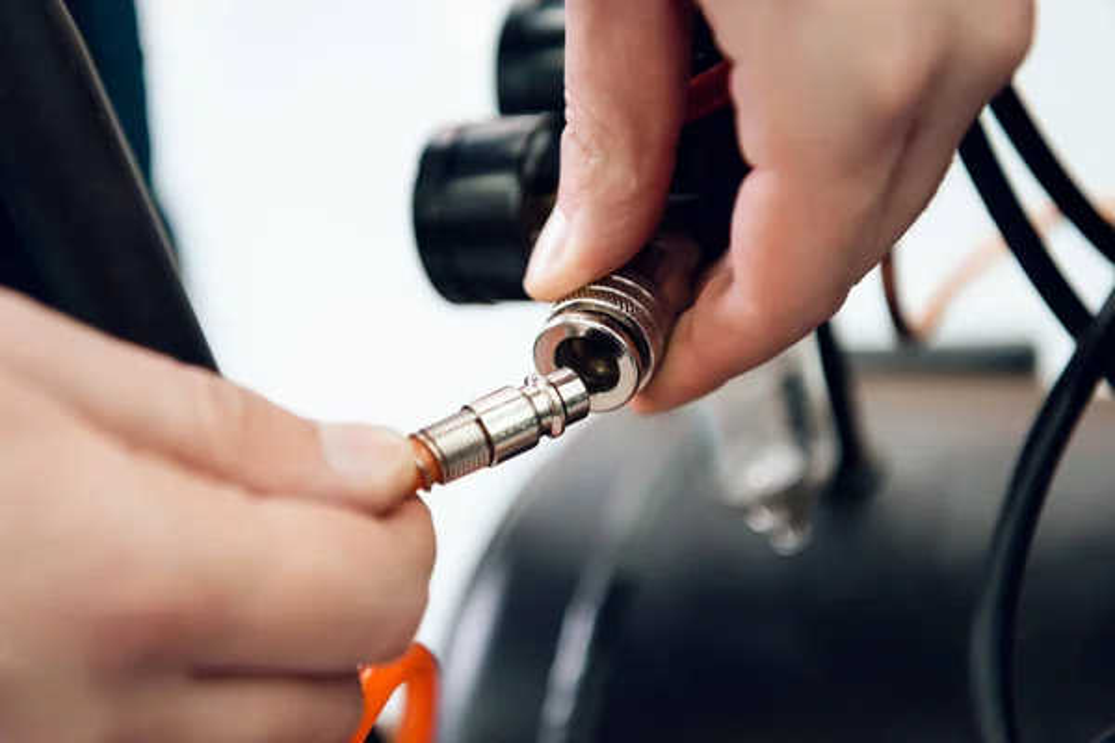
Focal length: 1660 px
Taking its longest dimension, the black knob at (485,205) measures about 0.044m.
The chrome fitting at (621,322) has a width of 0.022m.
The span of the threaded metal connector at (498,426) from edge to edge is 0.012m.
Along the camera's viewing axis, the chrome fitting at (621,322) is 0.336m out.
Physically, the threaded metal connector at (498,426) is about 0.034m in length.
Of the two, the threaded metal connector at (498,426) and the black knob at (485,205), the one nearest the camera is the threaded metal connector.
